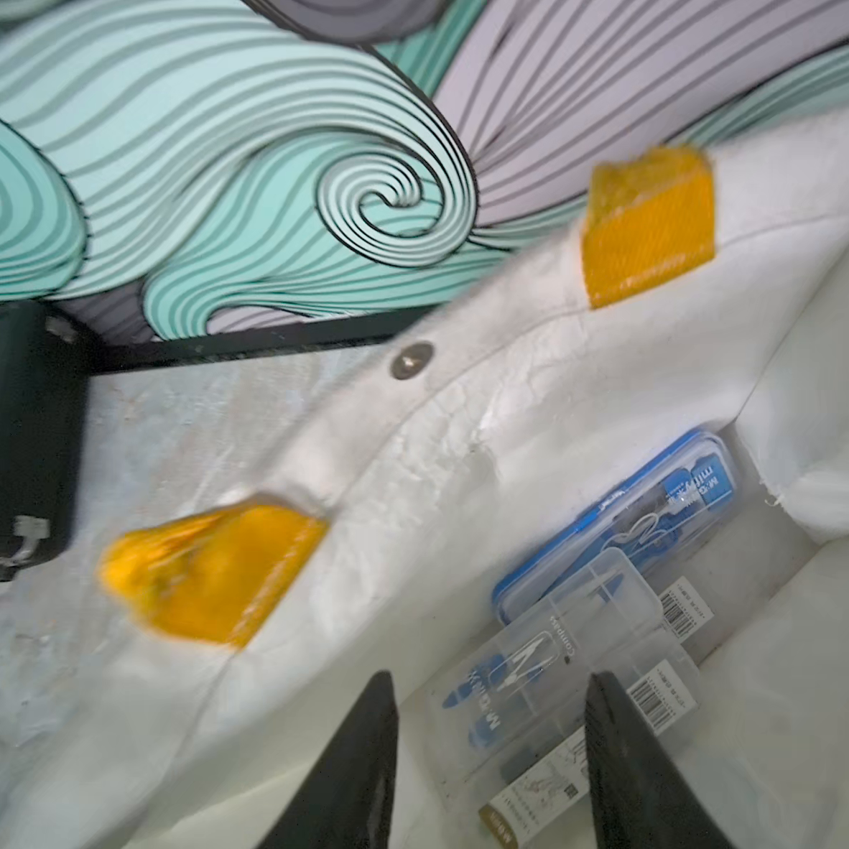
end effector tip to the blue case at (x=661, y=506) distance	199mm.
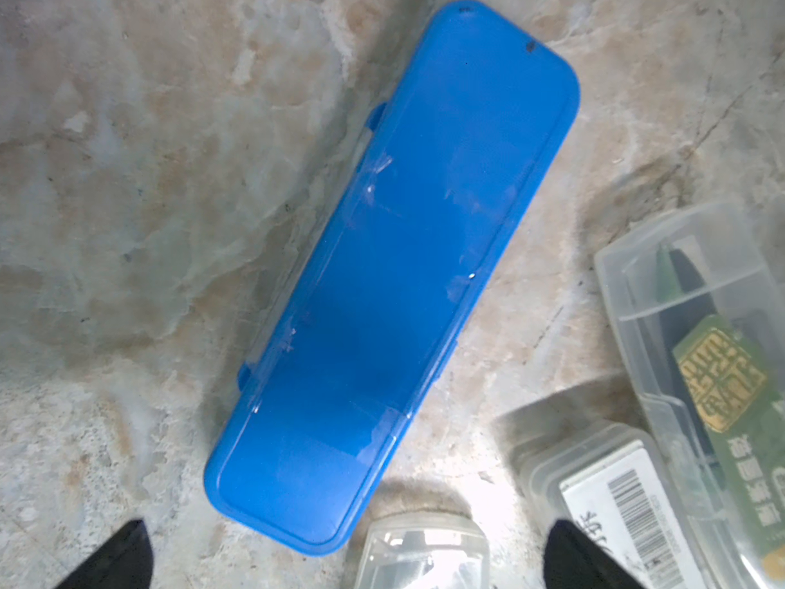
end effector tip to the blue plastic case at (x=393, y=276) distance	69mm.
